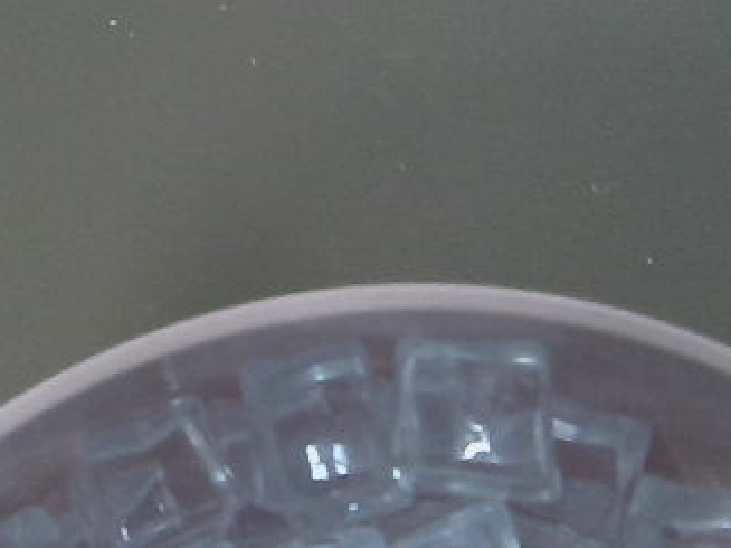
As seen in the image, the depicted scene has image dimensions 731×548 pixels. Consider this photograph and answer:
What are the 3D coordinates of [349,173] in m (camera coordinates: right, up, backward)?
(-0.004, 0.023, -0.236)

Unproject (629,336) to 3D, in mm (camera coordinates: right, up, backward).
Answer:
(55, -13, -230)

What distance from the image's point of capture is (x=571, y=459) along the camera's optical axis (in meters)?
0.18

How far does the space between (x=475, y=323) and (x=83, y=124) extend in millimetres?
103

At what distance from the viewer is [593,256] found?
0.24 metres

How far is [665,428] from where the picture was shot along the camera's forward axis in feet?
0.61

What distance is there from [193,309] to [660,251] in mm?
106

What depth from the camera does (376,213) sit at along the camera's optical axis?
23.6 cm

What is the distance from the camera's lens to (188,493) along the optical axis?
175mm

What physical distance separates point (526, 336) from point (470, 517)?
32mm

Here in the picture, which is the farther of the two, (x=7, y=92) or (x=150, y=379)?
(x=7, y=92)

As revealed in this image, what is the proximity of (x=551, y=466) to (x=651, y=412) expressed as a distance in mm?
22

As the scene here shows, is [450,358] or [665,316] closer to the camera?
[450,358]

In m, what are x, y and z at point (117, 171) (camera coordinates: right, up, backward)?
(-0.055, 0.023, -0.228)

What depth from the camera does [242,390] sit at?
7.11 inches

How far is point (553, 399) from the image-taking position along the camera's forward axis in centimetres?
18.1

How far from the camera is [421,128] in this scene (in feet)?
0.78

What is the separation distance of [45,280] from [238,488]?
7.6 cm

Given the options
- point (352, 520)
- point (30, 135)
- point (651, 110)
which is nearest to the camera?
point (352, 520)

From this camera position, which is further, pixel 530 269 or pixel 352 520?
pixel 530 269

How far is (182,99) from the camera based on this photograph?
0.23 metres

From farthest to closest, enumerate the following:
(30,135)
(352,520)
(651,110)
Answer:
(651,110), (30,135), (352,520)

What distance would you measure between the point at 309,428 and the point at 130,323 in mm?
65
